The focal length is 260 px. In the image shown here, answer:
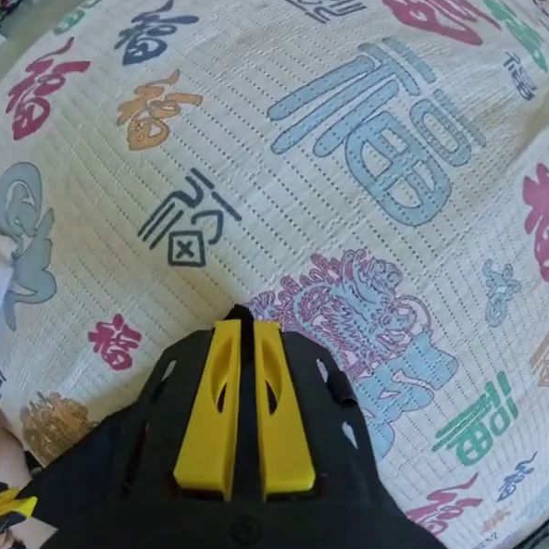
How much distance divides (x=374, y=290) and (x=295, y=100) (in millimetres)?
152

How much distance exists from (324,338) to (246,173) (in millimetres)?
128

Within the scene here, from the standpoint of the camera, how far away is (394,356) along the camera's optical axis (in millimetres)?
182

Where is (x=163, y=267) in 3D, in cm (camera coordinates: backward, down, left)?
(-18.1, -0.8, 8.1)

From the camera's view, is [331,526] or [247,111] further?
[247,111]

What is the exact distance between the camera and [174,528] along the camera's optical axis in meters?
0.033

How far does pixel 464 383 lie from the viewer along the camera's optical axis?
18.2cm

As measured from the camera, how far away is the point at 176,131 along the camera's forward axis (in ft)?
0.588

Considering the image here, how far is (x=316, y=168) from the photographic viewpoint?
0.591 ft

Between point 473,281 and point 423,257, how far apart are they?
5.3cm

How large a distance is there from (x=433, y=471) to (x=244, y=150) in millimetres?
331

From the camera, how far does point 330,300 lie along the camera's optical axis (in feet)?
0.596

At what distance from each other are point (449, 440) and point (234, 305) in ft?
0.773

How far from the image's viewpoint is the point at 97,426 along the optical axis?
0.596 ft

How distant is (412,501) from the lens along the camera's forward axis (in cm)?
18.4

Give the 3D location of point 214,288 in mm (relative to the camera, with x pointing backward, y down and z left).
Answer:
(-181, 9, 42)

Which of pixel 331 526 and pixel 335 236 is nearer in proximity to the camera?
pixel 331 526

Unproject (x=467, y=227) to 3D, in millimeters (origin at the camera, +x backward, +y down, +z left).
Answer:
(-181, -45, -154)

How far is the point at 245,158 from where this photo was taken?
0.180 metres

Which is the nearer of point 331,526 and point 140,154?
point 331,526

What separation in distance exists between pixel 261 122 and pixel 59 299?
221 millimetres
